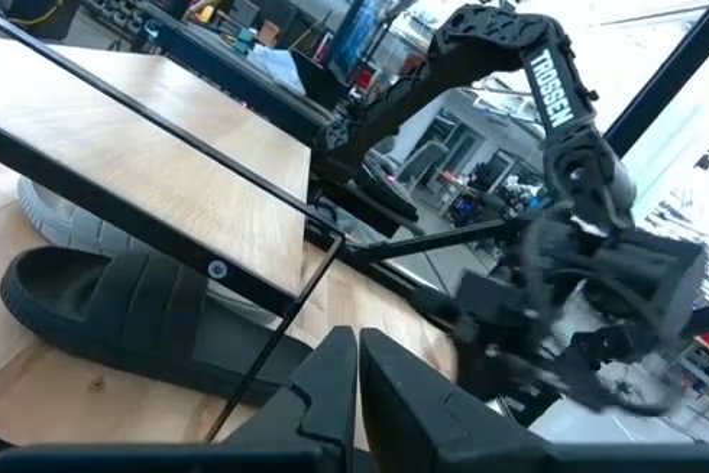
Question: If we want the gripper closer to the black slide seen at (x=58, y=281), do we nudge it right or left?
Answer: left

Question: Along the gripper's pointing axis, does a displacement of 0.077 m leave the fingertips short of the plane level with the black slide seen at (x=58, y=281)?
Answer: Yes.

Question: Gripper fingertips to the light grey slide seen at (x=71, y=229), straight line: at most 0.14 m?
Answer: No.

